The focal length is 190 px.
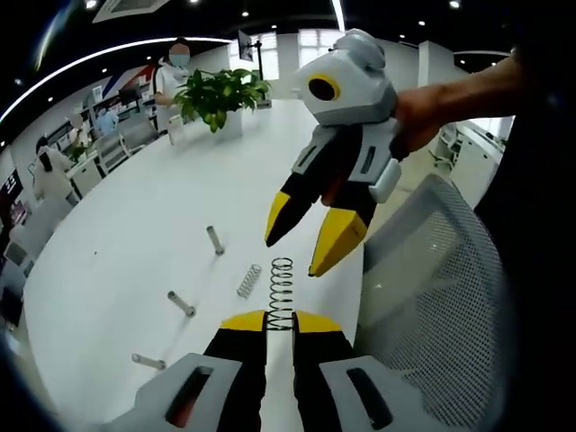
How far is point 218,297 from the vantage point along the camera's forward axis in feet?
0.813

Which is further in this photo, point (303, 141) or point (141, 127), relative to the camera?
point (141, 127)

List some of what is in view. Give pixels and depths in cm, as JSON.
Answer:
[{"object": "loose spring", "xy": [247, 279], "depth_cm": 26.1}]

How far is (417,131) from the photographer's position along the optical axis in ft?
0.450

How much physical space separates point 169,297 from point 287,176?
37.5 centimetres

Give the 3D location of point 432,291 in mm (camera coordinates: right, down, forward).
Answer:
(193, 86, 179)

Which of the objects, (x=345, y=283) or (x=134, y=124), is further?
(x=134, y=124)

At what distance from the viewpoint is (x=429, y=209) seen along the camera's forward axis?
0.638 feet

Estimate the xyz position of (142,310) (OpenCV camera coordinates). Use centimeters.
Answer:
(-22.7, 13.9, 22.2)

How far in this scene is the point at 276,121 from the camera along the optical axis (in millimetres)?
888

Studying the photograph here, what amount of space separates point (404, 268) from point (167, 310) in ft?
1.174

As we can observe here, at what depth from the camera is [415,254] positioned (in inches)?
8.59

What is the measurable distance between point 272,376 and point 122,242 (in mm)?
422

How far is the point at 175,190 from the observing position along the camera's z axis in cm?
46.2

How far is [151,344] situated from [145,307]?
6.6 cm

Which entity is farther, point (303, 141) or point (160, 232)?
point (303, 141)

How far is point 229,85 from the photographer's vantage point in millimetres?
523

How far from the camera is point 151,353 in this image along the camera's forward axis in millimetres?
175
